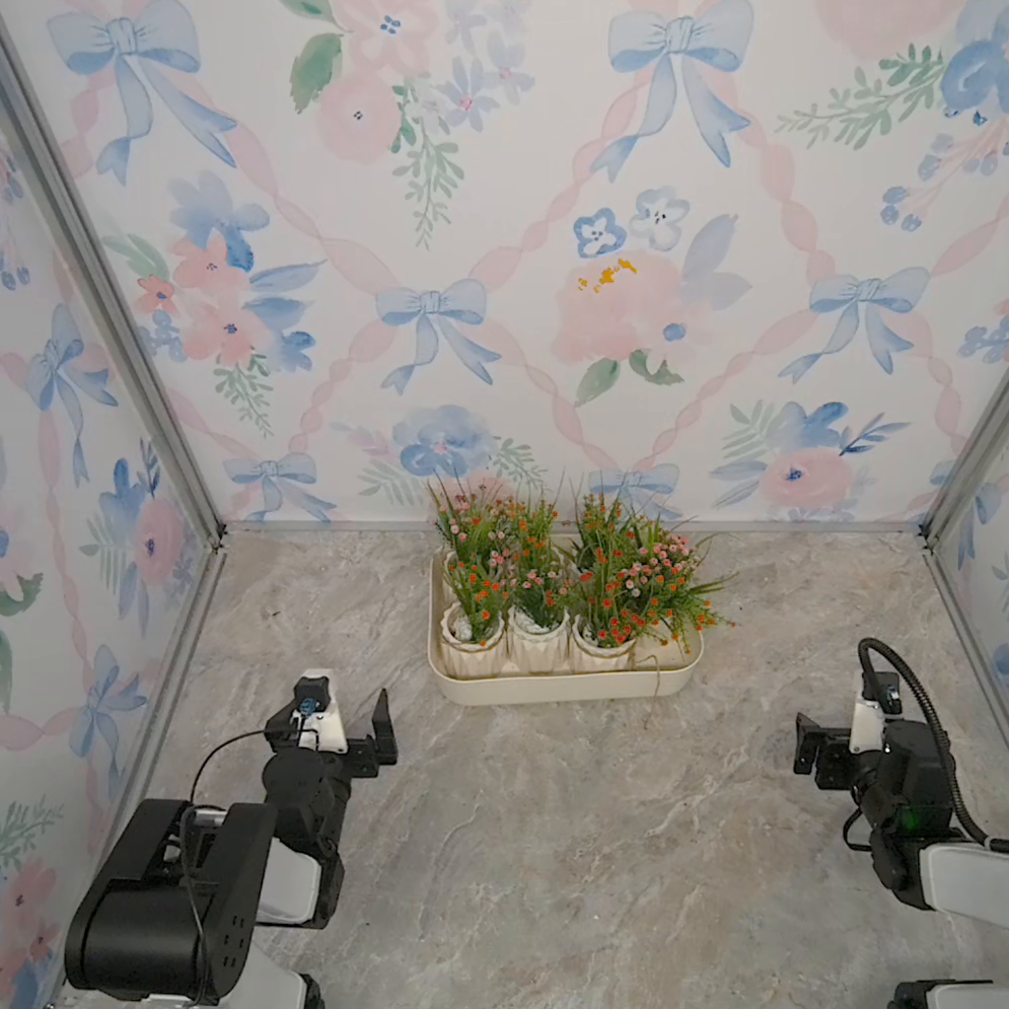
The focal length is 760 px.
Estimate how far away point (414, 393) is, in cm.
107.7
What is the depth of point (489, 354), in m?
1.039
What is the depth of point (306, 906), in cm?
66.8
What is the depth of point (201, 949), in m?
0.450
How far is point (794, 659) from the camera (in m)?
1.078
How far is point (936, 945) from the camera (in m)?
0.834
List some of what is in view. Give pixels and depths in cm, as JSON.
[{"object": "pink gypsophila in white pot", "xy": [472, 524], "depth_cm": 100.1}, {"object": "pink gypsophila pot", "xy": [541, 615], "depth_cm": 101.7}]
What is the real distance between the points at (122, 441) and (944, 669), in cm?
120.0
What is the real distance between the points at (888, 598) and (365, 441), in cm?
82.5
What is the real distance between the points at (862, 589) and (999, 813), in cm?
36.7
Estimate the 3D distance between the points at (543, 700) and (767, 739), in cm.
30.0
